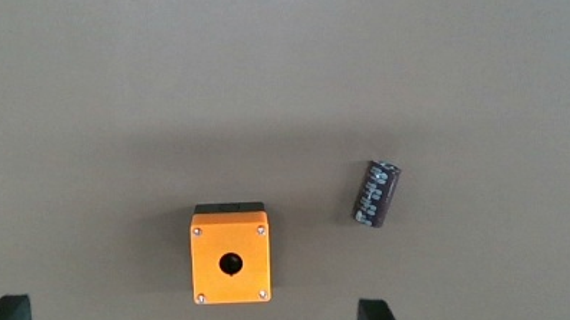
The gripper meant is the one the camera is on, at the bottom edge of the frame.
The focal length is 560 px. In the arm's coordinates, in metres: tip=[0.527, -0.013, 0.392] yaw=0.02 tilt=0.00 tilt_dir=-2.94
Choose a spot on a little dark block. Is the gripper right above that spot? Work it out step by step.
Little dark block: at (379, 193)
Going straight down, the gripper lands at: (222, 125)
Offset right in the picture: about 0.152 m
Offset up in the picture: about -0.066 m
Picture right, in the arm's axes = (cos(yaw), sin(yaw)) = (cos(0.02), sin(0.02)) = (1.000, 0.020)
Picture up, in the arm's axes = (-sin(yaw), cos(yaw)) = (-0.020, 1.000)
Move = offset right * picture right + offset up * picture up = 0.152 * (1.000, 0.020) + (-0.066) * (-0.020, 1.000) = (0.153, -0.063) m
Goal = tip + move = (0.527, -0.013) + (0.153, -0.063) = (0.680, -0.076) m
Length of the move = sqrt(0.153^2 + (-0.063)^2) = 0.165 m
Lined up (within 0.02 m)? 0.165 >= 0.02, so no
